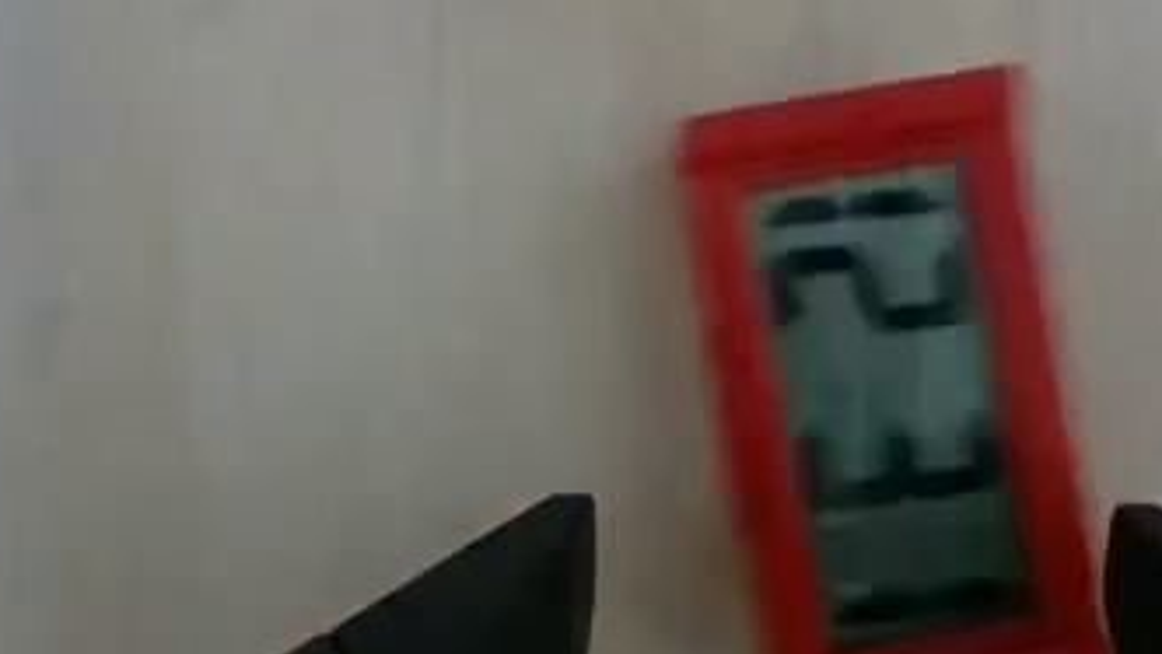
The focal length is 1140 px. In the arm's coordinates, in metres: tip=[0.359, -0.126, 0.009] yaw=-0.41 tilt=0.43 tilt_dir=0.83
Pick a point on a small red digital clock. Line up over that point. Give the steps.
Small red digital clock: pixel (897, 449)
Going straight down, the gripper lands at: (842, 546)
Gap right in the image ≈ 0.006 m
Gap up in the image ≈ 0.009 m
Image right, in the arm's axes = (cos(yaw), sin(yaw)) = (cos(-0.41), sin(-0.41)) = (0.917, -0.399)
Image up, in the arm's axes = (-sin(yaw), cos(yaw)) = (0.399, 0.917)
Move = gap right × image right + gap up × image up = 0.006 × (0.917, -0.399) + 0.009 × (0.399, 0.917) = (0.009, 0.006) m
Goal = tip + move = (0.359, -0.126) + (0.009, 0.006) = (0.368, -0.120) m
Distance to move = √(0.009² + 0.006²) = 0.011 m
Already lined up (within 0.02 m)? 0.011 < 0.02, so yes
